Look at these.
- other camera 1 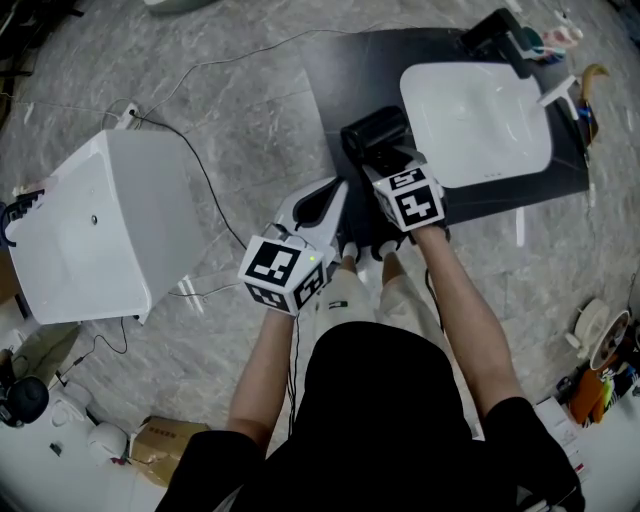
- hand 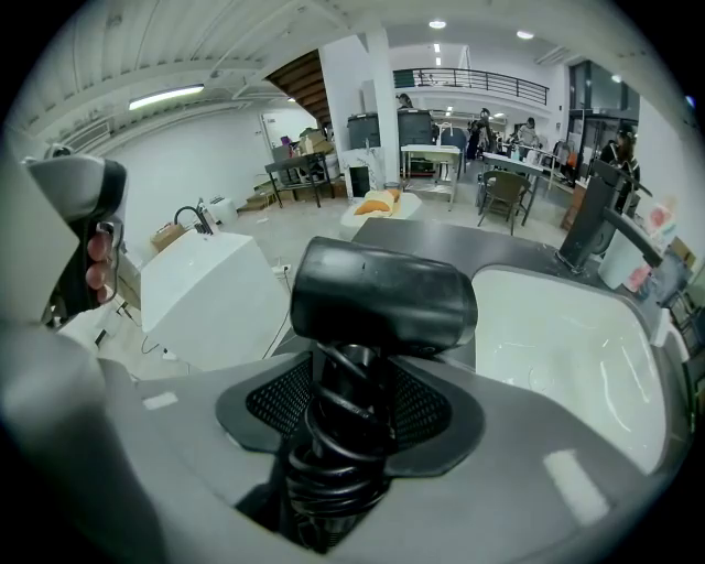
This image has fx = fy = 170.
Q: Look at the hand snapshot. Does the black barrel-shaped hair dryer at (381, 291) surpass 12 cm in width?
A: no
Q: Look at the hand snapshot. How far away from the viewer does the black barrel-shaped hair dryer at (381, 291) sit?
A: approximately 9.3 cm
